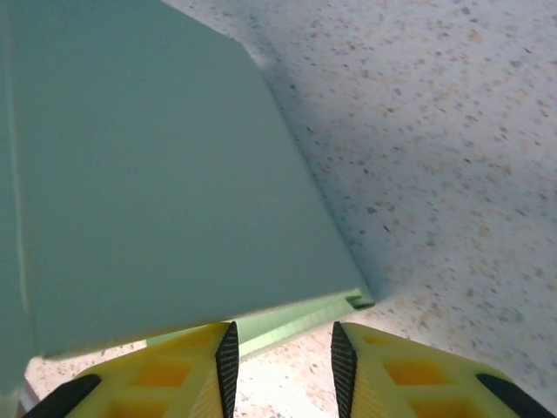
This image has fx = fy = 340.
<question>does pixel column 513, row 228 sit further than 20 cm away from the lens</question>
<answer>no</answer>
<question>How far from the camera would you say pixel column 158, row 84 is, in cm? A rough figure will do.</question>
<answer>approx. 11 cm</answer>
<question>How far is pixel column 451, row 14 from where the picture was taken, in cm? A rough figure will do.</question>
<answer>approx. 18 cm</answer>
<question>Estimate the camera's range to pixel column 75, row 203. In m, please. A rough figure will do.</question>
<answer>approx. 0.07 m</answer>
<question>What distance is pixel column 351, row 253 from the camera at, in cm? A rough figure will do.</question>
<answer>approx. 17 cm</answer>
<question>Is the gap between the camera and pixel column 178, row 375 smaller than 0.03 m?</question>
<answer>no</answer>
